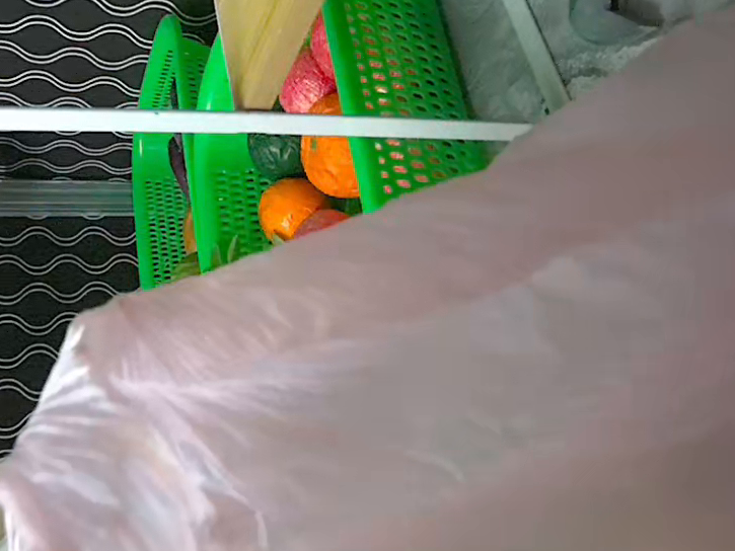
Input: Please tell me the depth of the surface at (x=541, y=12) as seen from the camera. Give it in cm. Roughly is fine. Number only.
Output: 35
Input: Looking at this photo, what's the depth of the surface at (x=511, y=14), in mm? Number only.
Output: 370
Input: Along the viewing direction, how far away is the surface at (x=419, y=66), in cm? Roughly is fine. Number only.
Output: 38
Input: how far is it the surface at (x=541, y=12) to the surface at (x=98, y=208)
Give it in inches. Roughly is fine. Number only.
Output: 29
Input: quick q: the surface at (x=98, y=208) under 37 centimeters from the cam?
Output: No
